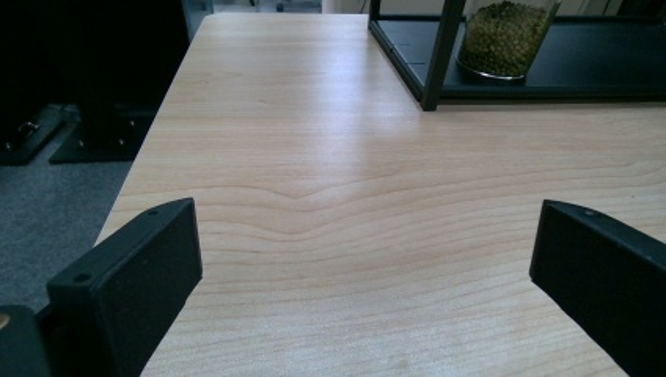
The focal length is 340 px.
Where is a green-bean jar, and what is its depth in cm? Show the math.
Position in the image: (508, 25)
Edge pixels: (467, 23), (541, 43)
Apparent size = sqrt((541 - 467)^2 + (43 - 23)^2) = 77 px
Actual size ≈ 6.1 cm
Distance = focal length * actual size / apparent size = 340 * 6.1 / 77 = 26.9 cm
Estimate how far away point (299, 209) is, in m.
0.175
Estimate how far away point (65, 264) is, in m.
0.889
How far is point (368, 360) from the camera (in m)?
0.121
